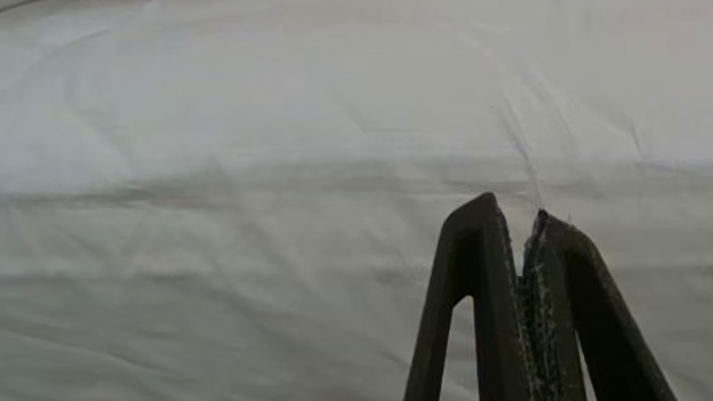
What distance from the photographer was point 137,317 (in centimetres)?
50.9

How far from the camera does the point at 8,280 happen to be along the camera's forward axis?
1.669ft

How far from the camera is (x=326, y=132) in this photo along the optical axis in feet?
1.575

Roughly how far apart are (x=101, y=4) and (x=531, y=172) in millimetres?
332

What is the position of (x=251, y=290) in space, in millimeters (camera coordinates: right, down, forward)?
(-58, 51, 491)

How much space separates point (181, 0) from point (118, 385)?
0.265m

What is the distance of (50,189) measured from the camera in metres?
0.491

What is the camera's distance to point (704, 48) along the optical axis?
51.3cm

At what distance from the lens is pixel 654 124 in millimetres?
464

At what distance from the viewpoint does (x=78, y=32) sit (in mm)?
592

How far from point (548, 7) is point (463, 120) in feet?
0.474

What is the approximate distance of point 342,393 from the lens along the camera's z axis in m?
0.517

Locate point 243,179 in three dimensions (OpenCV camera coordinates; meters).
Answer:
(-0.060, -0.010, 0.477)

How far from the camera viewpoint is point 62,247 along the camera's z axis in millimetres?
498

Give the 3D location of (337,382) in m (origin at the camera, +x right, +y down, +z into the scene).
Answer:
(-0.012, 0.108, 0.512)
